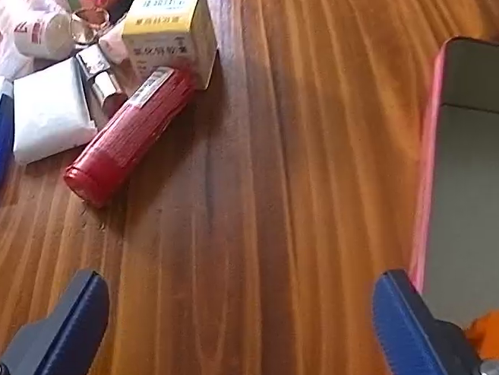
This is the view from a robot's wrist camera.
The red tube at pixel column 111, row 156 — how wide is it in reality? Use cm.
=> roughly 3 cm
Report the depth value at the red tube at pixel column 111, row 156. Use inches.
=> Roughly 9 in.
